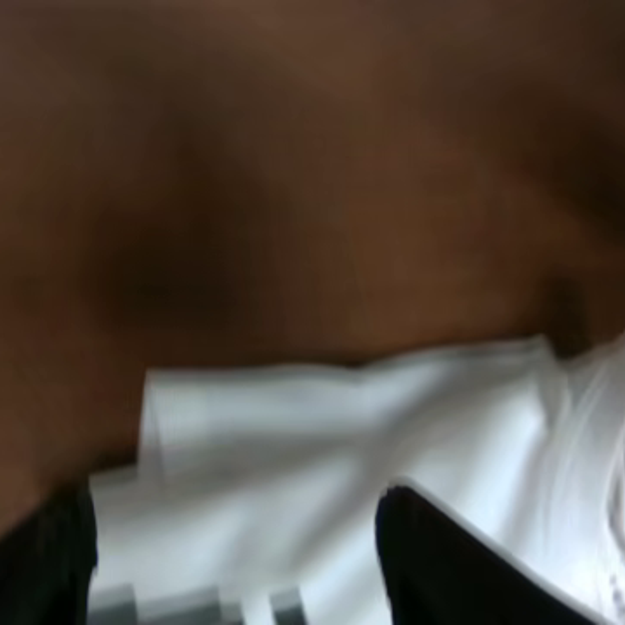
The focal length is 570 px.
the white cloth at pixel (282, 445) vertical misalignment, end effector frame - 7 centimetres down.
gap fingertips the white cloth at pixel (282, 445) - 12 centimetres.
